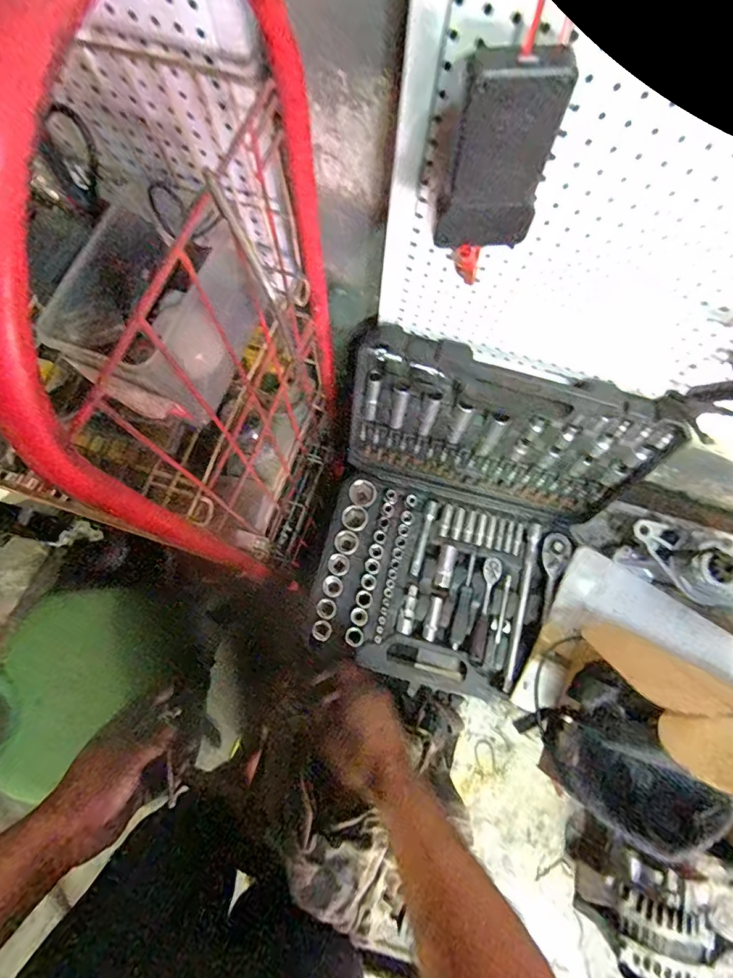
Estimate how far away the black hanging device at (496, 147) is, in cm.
29.3
